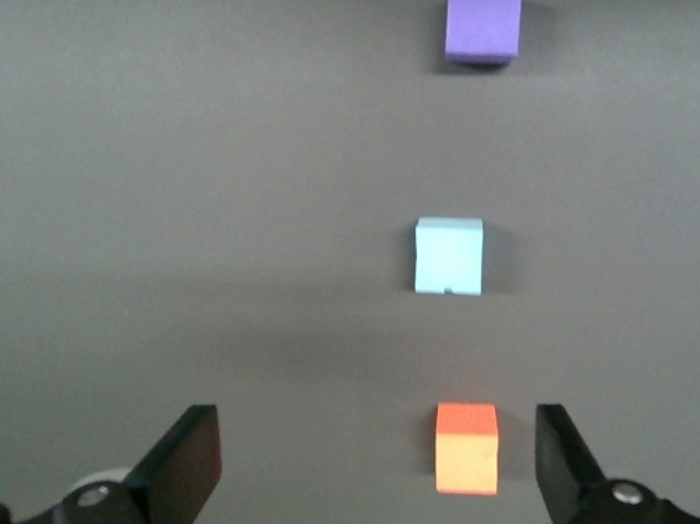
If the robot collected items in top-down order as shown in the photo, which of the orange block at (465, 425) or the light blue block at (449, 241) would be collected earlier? The light blue block
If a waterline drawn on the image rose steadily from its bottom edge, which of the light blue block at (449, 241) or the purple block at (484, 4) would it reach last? The purple block
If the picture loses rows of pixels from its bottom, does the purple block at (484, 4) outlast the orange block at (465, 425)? Yes
